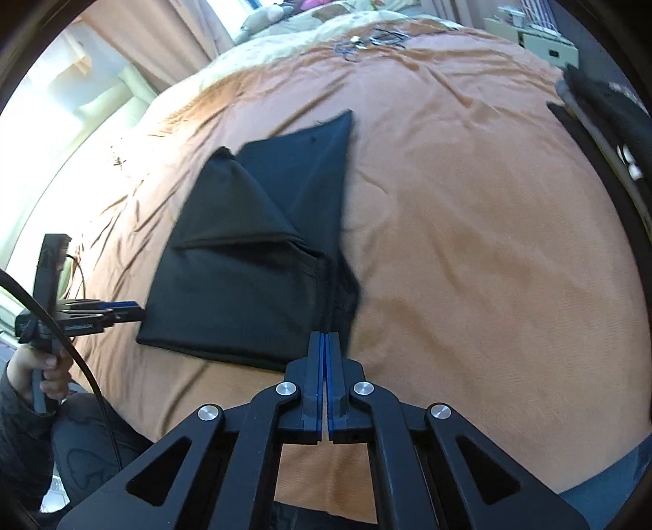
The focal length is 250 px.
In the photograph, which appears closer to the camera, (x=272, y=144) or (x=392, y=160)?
(x=392, y=160)

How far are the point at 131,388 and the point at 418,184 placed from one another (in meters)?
0.469

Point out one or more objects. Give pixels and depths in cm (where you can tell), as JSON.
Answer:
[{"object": "bag", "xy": [603, 135]}, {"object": "garment", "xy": [245, 277], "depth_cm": 26.5}]

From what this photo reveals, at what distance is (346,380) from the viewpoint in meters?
0.087

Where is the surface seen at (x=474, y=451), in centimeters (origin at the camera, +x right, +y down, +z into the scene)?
(4.3, 5.0, 4.9)

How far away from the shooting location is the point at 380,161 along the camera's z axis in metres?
0.265

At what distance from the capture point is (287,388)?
79mm

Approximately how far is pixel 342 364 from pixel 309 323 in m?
0.116

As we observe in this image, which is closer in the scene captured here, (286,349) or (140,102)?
(286,349)

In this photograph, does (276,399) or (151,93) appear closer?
(276,399)

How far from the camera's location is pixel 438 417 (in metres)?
0.062

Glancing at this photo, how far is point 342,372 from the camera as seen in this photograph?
0.093m

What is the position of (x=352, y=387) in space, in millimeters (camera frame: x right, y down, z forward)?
(10, 38, 80)

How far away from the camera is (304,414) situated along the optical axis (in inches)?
2.85

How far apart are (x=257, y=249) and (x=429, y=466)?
9.87 inches

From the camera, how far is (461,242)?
187 millimetres

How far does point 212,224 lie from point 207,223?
0.015 m

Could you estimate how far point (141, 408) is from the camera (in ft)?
0.812
